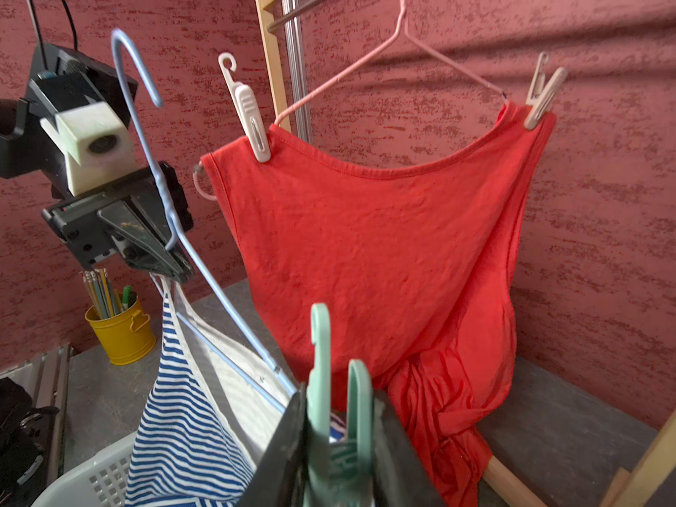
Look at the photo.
So how far away from us is pixel (427, 141) in this picture? Measure in centimetres. Reply in plain English. -> The depth is 57.5 centimetres.
Of pixel (249, 185) and pixel (404, 216), which one is farther from the camera? Reply in plain English. -> Pixel (404, 216).
depth check: pixel (410, 244) vs pixel (20, 48), which is farther
Reply in plain English. -> Pixel (20, 48) is the more distant one.
What's the distance to pixel (547, 212) from the camera position? Measure in centimetres. Reply in plain English. -> It's roughly 45.2 centimetres from the lens.
How far is pixel (404, 216) away from pixel (547, 212)? Measure in centimetres. Reply in plain English. -> 28.8 centimetres or so.
What is the distance between the camera and pixel (107, 210)? Measure in centimetres. Reply in plain English. -> Around 22.7 centimetres.
